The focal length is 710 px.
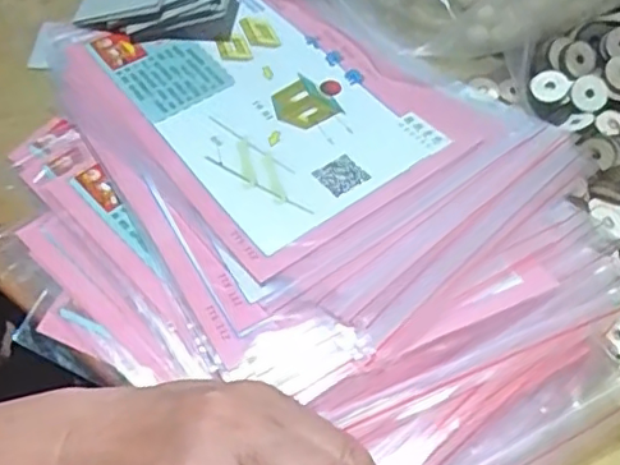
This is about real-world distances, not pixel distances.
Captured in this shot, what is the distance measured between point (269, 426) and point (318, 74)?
0.758ft

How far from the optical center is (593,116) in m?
0.388

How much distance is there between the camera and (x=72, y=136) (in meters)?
0.400

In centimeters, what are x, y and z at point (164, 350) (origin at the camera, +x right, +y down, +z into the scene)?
(-6.7, 5.5, 33.0)

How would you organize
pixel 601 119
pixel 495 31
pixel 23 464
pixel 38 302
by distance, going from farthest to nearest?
pixel 495 31 → pixel 601 119 → pixel 38 302 → pixel 23 464

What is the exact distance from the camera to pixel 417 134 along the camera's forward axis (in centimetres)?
38.3

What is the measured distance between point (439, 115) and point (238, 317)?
0.530 feet

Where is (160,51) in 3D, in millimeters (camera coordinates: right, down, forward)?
(-92, -111, 434)

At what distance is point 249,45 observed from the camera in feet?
1.434

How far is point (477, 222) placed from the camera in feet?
1.108

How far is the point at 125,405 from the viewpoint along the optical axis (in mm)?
286

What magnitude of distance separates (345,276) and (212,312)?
2.50 inches

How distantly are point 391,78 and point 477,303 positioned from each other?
6.21 inches

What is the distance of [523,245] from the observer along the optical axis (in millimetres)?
334

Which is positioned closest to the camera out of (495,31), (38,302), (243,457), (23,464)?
(243,457)

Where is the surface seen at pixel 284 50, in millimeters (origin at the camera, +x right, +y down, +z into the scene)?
(-15, -110, 428)

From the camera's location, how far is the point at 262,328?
320mm

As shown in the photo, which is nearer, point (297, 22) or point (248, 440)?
point (248, 440)

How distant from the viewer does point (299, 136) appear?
39.0cm

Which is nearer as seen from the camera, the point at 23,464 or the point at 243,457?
the point at 243,457

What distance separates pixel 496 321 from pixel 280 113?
0.167 m

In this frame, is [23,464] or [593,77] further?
[593,77]

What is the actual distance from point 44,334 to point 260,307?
0.346ft
